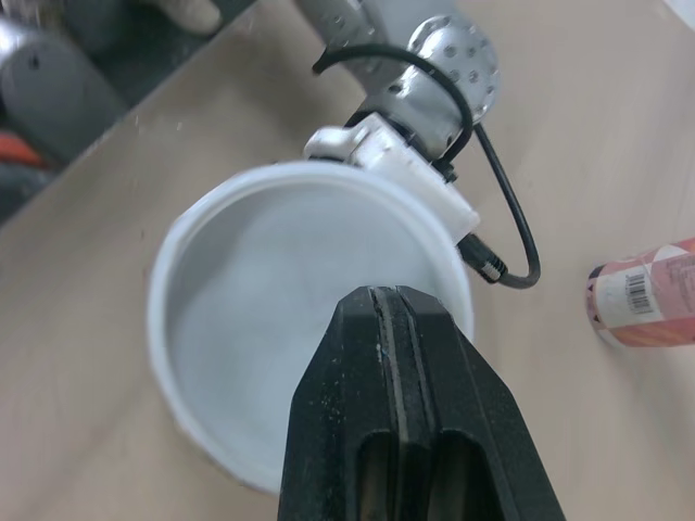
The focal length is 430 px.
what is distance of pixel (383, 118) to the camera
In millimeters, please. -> 198 mm
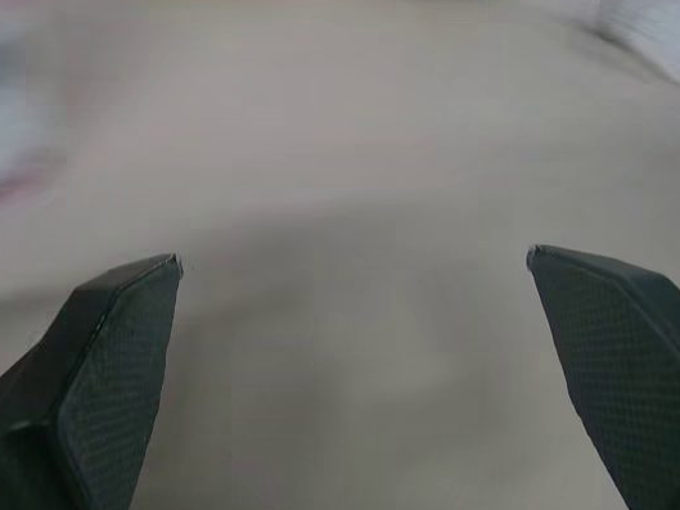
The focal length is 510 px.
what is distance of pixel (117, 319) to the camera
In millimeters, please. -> 69 mm
